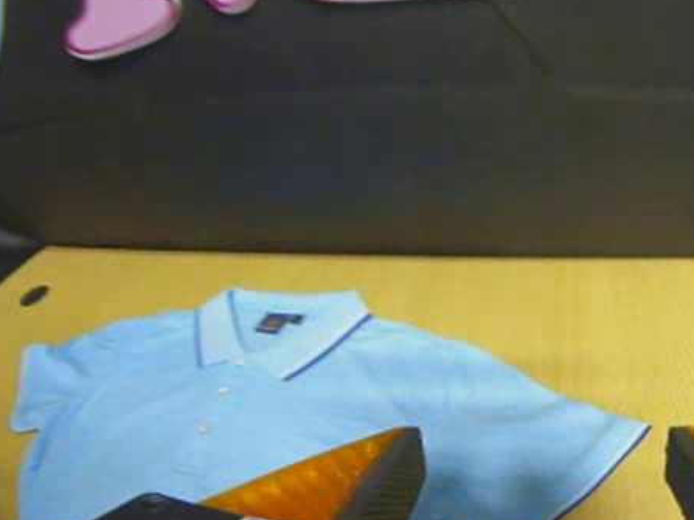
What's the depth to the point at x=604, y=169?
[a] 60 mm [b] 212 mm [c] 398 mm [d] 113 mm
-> c
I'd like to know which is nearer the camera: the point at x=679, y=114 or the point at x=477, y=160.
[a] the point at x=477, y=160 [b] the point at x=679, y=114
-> b
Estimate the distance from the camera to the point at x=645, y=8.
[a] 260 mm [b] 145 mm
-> a
